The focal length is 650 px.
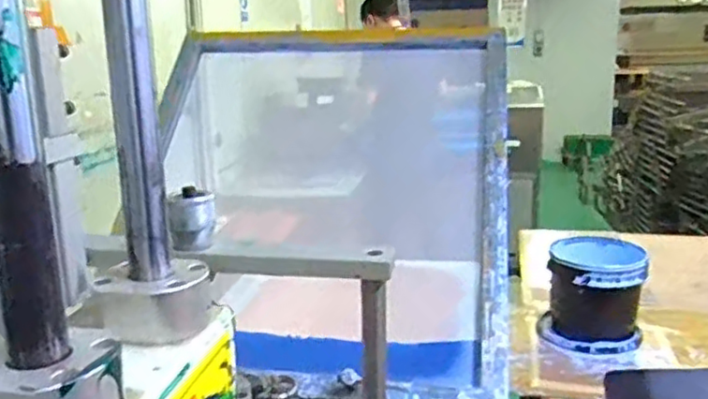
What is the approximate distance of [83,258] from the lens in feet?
1.101

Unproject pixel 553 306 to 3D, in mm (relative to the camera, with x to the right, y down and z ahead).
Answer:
(451, 243, 1465)

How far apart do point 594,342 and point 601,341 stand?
15 millimetres

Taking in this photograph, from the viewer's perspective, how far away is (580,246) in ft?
4.653

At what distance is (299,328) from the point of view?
1314 millimetres

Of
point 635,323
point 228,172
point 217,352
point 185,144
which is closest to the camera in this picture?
point 217,352

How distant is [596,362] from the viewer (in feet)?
4.289

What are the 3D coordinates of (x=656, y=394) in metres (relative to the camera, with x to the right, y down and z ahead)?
(0.100, 0.064, 0.212)

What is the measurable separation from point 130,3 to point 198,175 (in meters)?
2.424

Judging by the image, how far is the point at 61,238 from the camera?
32.6 centimetres

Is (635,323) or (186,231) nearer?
(186,231)

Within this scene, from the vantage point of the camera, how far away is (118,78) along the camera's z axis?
0.937ft

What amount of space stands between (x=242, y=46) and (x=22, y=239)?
1.544 meters

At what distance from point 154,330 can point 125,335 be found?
1.3 cm

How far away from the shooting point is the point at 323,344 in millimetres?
1156

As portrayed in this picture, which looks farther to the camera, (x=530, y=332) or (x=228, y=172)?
(x=228, y=172)

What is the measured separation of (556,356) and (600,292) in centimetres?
16.1

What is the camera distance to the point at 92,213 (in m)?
2.076

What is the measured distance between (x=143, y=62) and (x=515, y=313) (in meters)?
1.391

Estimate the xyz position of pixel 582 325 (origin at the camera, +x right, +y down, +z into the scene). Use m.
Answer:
(0.507, 0.279, 1.430)

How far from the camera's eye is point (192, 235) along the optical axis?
517 millimetres

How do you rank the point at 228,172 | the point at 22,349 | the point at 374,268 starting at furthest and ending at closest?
the point at 228,172 → the point at 374,268 → the point at 22,349

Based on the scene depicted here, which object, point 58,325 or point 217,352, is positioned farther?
point 217,352
